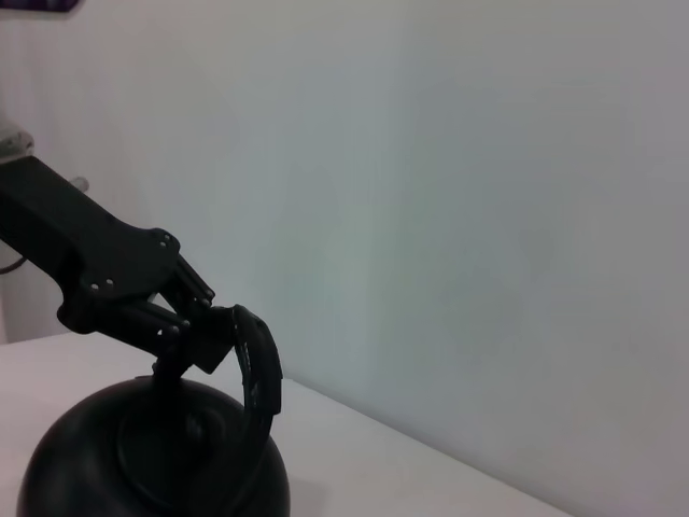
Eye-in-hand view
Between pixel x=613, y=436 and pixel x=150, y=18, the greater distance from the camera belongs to pixel x=150, y=18.
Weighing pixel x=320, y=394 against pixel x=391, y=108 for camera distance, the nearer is pixel x=391, y=108.
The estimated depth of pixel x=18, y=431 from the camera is 57.2 cm.
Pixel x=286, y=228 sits 62.6 cm from the camera.
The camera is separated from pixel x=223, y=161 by 67.8 cm.
